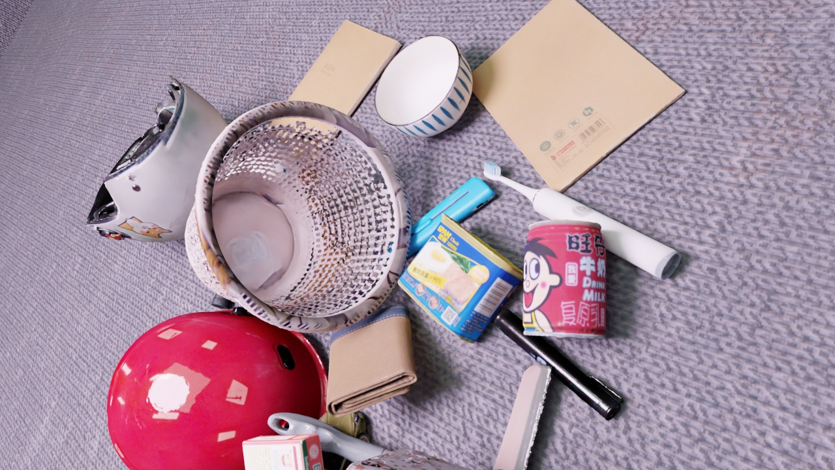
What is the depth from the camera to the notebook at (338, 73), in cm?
85.3
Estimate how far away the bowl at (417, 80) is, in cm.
68.7
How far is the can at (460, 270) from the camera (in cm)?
57.6
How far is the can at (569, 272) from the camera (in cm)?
49.7
